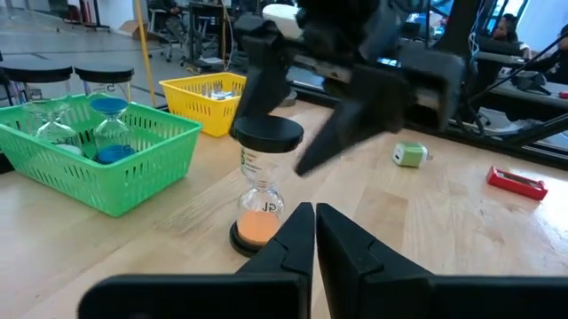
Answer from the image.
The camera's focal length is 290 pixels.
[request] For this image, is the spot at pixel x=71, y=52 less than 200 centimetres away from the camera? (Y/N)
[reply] N
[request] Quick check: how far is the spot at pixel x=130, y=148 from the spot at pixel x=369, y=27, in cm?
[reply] Approximately 25.9 centimetres.
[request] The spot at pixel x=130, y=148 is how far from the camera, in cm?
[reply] Its depth is about 30.4 centimetres.
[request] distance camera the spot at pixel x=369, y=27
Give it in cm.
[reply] Somewhere near 19.3 centimetres.
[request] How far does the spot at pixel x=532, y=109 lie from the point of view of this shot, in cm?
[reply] Maybe 75.7 centimetres.
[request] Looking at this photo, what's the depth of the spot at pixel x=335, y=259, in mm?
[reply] Its depth is about 77 millimetres.
